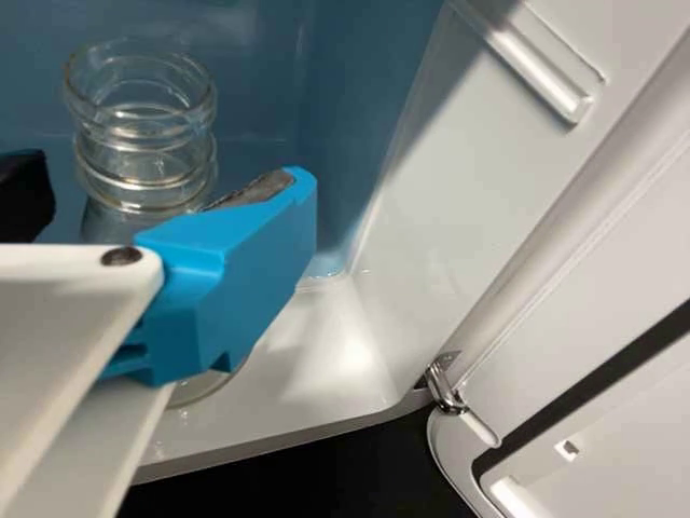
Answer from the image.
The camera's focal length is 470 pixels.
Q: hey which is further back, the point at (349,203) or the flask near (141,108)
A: point at (349,203)
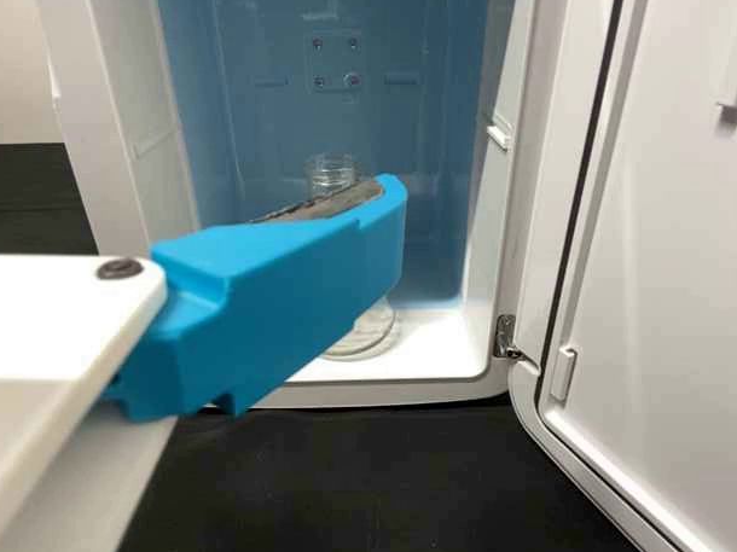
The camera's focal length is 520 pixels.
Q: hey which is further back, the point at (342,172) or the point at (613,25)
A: point at (342,172)
